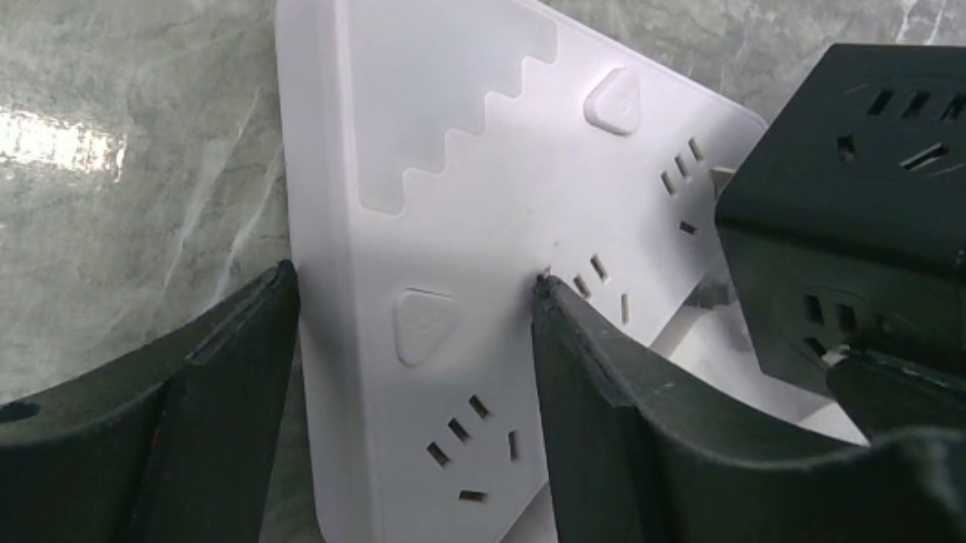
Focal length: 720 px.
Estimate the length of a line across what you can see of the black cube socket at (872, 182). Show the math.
Physical span ≈ 6.3 cm
Edges: (872, 46), (872, 347)
Span in pixels = 347 - 46 = 301 px
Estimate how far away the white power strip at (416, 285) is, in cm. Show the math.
Physical span ≈ 11.0 cm
Edges: (315, 482), (556, 13)
Span in pixels = √((556 - 315)² + (482 - 13)²) = 527 px
Distance = focal length × physical span / span in pixels = 720 × 11.0 / 527 = 15.0 cm
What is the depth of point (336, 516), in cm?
14.4
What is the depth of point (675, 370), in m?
0.094
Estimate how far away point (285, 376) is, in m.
0.136
